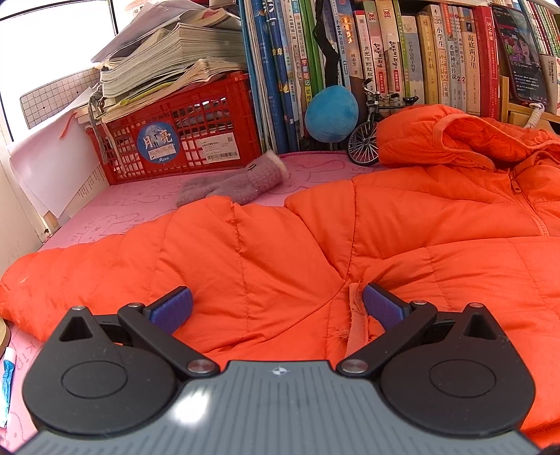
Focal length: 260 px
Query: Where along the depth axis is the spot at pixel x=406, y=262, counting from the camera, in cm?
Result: 13.3
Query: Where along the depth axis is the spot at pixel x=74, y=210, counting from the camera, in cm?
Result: 40.3
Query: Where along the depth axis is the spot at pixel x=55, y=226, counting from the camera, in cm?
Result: 36.6
